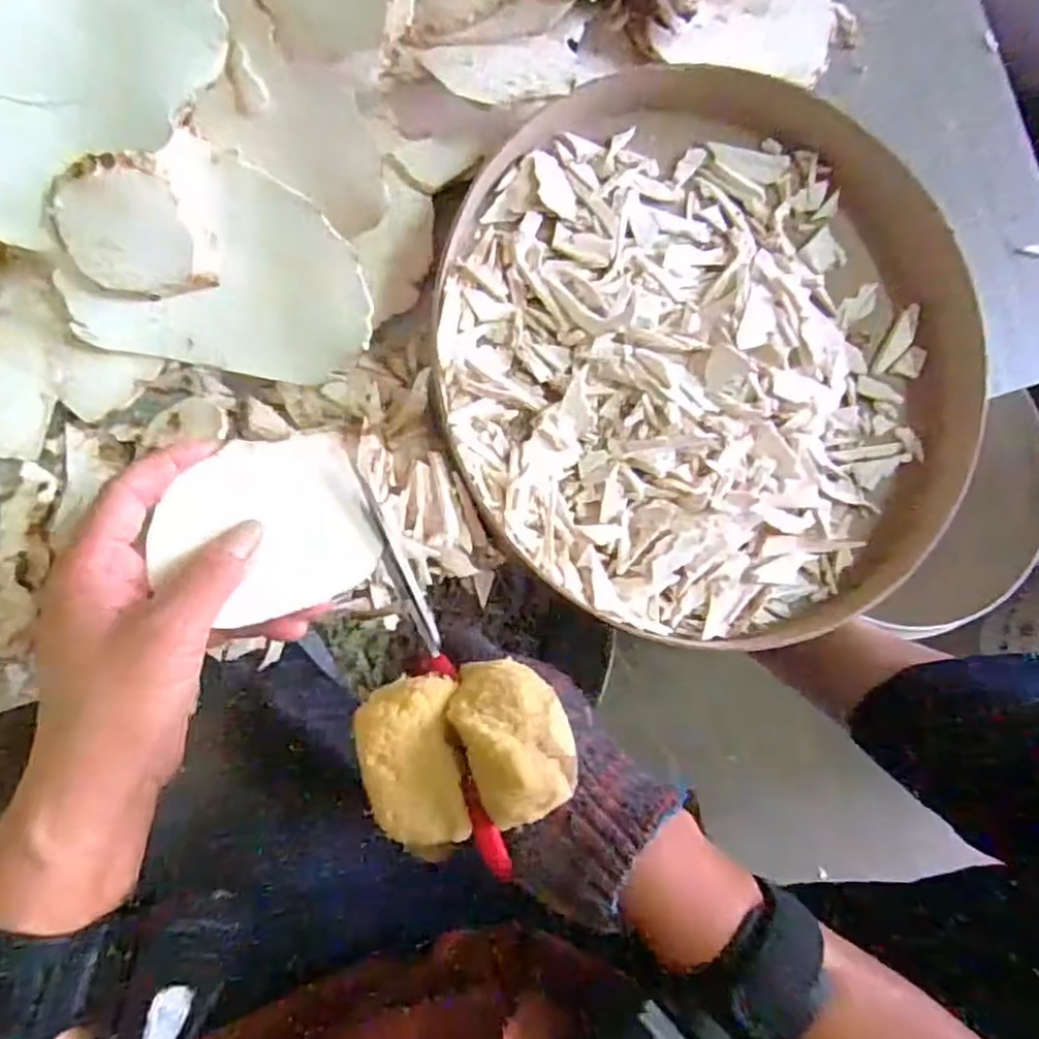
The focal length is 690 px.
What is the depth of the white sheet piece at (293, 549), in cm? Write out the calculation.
Endpoints: (145, 543), (381, 543)
True span ≈ 10.2 cm
Span in pixels = 381 - 145 = 236 px
Depth = focal length * true span / span in pixels = 690 * 10.2 / 236 = 29.8 cm
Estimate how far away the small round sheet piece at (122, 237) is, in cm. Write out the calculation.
Endpoints: (52, 233), (212, 234)
True span ≈ 7.1 cm
Span in pixels = sqrt((212 - 52)^2 + (234 - 233)^2) = 160 px
Depth = focal length * true span / span in pixels = 690 * 7.1 / 160 = 30.6 cm
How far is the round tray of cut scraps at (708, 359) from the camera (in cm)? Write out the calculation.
Endpoints: (708, 65), (708, 649)
True span ≈ 32.3 cm
Span in pixels = 649 - 65 = 584 px
Depth = focal length * true span / span in pixels = 690 * 32.3 / 584 = 38.2 cm
